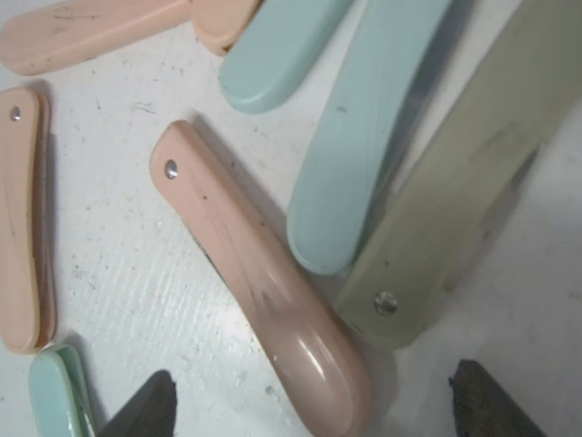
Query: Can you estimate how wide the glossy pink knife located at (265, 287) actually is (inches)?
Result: 0.8 inches
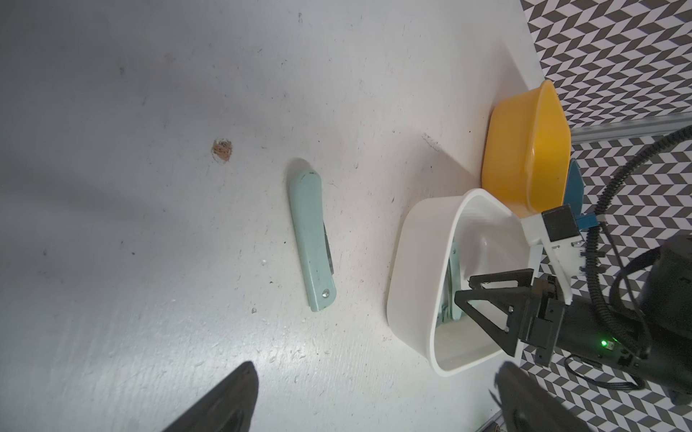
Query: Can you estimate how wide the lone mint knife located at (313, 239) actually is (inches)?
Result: 0.9 inches
